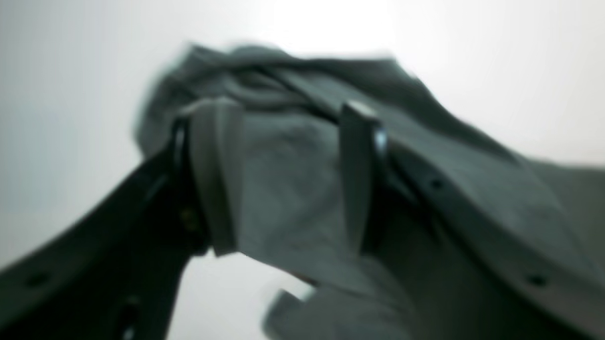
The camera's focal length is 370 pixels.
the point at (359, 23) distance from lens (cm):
32.4
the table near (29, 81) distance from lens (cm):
27.2
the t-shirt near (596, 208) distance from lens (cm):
34.1
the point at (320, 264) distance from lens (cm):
28.0
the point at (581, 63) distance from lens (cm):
36.3
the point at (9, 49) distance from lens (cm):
27.3
